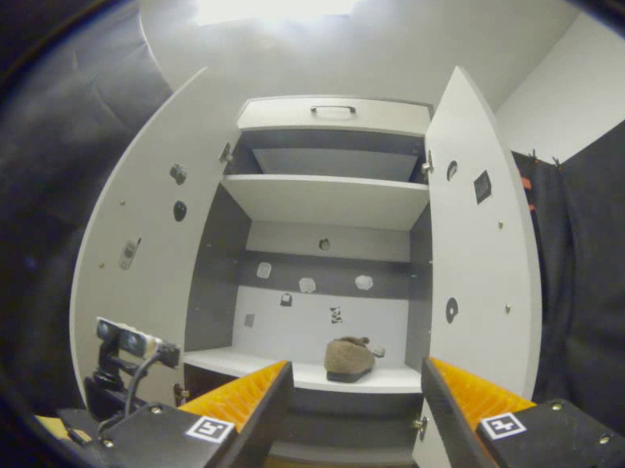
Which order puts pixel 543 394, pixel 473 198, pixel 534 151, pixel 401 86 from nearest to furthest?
pixel 473 198, pixel 543 394, pixel 534 151, pixel 401 86

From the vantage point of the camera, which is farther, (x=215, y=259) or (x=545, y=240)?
(x=545, y=240)

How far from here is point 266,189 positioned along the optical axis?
0.62 metres

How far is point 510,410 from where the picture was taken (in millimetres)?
55

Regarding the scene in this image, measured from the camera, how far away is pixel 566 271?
25.54 inches

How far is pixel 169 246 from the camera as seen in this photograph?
41.1 cm

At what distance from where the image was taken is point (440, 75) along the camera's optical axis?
141.4 cm

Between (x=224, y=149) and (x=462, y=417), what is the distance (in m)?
0.65

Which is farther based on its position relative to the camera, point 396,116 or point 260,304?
point 260,304

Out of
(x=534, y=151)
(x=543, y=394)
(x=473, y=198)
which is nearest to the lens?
(x=473, y=198)

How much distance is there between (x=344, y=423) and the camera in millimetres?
494

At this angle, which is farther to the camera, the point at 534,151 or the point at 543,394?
the point at 534,151

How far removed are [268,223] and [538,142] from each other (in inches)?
65.38

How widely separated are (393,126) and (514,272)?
1.742 ft

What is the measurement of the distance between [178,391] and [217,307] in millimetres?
286

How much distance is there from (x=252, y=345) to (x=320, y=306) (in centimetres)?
24.8

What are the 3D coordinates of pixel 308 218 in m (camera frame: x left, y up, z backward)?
(0.012, 0.055, -0.768)

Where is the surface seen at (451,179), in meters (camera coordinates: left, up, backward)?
(-0.226, 0.109, -0.374)

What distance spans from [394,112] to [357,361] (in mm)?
689

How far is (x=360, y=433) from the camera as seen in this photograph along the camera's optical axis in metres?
0.47

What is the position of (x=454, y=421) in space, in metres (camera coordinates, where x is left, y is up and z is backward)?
(-0.053, -0.085, -0.064)

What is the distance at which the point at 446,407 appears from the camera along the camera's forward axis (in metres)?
0.08

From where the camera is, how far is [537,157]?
1052 mm
